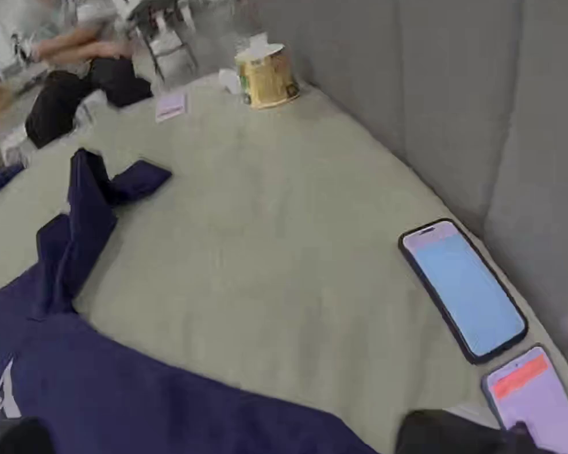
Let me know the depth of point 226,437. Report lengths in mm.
234
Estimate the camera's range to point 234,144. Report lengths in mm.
564
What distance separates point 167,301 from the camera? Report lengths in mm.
346
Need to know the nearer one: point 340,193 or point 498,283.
point 498,283
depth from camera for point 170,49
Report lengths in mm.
2533
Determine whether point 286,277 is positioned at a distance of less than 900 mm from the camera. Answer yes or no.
yes
